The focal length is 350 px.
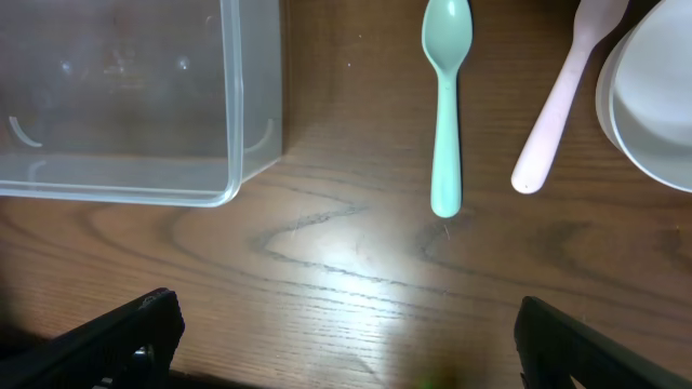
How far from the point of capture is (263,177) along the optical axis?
29.7 centimetres

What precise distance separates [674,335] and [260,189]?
33.5cm

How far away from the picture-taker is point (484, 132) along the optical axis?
252mm

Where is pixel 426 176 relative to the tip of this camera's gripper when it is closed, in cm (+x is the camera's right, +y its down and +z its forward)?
(6.4, -4.7, 17.3)

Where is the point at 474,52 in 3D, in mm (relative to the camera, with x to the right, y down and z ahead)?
(91, -97, 241)

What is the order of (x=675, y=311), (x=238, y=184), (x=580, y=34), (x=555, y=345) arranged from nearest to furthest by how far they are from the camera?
1. (x=555, y=345)
2. (x=238, y=184)
3. (x=580, y=34)
4. (x=675, y=311)

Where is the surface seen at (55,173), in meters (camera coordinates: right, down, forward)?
(-0.283, -0.019, 0.342)

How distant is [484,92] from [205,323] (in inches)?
12.82

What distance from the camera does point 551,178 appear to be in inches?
9.82

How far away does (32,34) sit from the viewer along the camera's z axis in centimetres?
31.0

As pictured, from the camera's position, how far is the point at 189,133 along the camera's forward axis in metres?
0.300

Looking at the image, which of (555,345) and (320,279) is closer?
(555,345)

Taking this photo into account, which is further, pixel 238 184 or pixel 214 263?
pixel 214 263

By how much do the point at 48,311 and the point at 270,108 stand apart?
357 mm

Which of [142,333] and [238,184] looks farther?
[238,184]

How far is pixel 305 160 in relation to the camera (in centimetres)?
28.5

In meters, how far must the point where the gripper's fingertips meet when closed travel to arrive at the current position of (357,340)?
0.241

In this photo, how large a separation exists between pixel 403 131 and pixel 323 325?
187 mm

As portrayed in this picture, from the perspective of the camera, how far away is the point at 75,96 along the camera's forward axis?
316 mm

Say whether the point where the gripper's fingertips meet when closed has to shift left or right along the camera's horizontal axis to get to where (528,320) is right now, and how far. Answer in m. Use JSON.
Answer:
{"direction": "right", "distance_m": 0.048}

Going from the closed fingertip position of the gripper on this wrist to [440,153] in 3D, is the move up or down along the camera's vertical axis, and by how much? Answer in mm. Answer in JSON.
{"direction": "up", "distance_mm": 63}

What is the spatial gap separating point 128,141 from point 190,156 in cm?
6.4

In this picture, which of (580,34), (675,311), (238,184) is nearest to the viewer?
(238,184)

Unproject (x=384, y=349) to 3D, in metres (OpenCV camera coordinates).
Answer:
(0.037, 0.139, 0.311)

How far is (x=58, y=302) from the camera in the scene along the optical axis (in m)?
0.383

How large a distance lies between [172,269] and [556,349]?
0.341 metres

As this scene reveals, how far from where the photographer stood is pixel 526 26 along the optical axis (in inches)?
9.09
